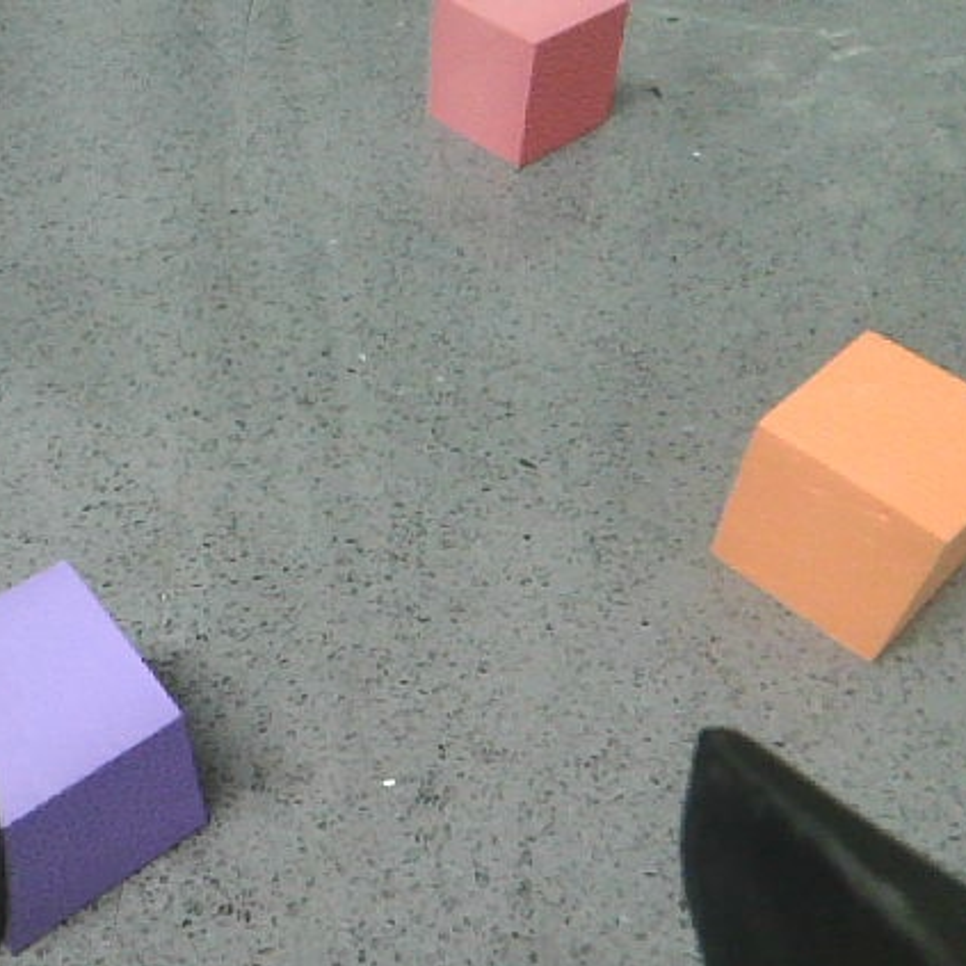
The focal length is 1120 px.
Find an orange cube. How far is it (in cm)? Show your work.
Pixel: (875, 478)
Edge pixels: (784, 604), (944, 373)
Apparent size = √((944 − 784)² + (604 − 373)²) = 281 px
Actual size ≈ 8.3 cm
Depth = focal length × actual size ÷ apparent size = 1120 × 8.3 ÷ 281 = 33.1 cm
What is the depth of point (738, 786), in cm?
10.1
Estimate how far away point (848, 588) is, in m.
0.336
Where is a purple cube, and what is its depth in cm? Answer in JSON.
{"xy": [33, 683], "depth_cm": 27.6}
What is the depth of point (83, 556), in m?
0.376
